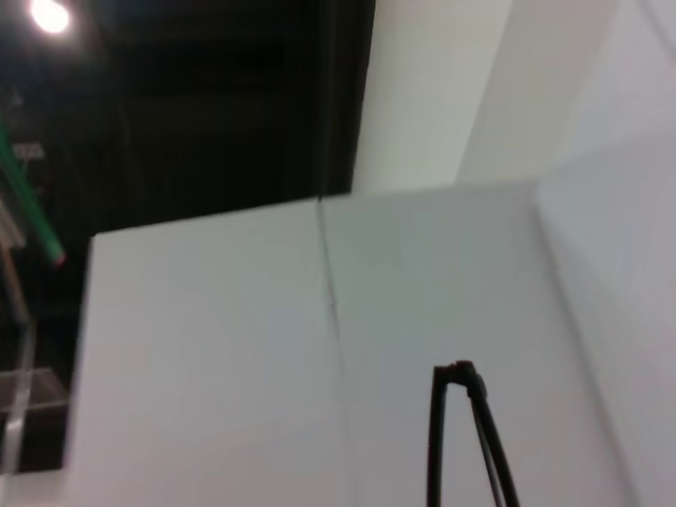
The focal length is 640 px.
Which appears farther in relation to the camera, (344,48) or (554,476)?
(344,48)

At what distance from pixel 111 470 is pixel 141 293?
24.7cm

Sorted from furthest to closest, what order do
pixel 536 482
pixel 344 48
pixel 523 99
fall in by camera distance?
pixel 344 48 → pixel 523 99 → pixel 536 482

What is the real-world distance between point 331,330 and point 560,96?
736 millimetres

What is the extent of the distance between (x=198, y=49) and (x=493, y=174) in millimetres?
2673

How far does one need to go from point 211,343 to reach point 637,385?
0.55 metres

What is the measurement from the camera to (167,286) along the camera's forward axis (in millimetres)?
927

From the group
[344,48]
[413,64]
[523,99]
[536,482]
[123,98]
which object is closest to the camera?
[536,482]

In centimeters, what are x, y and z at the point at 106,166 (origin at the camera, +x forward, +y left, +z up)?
(414.1, 153.6, 57.0)

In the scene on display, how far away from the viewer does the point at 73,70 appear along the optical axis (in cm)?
365.8

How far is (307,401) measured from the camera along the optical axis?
2.728 ft

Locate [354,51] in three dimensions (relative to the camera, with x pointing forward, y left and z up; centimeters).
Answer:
(301.1, -4.3, 95.6)

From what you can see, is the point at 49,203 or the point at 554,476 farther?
the point at 49,203

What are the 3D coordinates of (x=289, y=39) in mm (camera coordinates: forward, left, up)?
(3834, 329, 1286)

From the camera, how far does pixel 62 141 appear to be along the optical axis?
12.939ft

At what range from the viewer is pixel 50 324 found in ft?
14.52

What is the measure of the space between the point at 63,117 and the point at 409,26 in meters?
2.49

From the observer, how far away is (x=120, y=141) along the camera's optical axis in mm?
4030

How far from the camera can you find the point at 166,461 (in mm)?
798

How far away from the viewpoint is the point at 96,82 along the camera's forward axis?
3737 millimetres

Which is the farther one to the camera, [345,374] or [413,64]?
[413,64]

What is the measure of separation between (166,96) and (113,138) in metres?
0.45

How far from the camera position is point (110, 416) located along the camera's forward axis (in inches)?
32.59
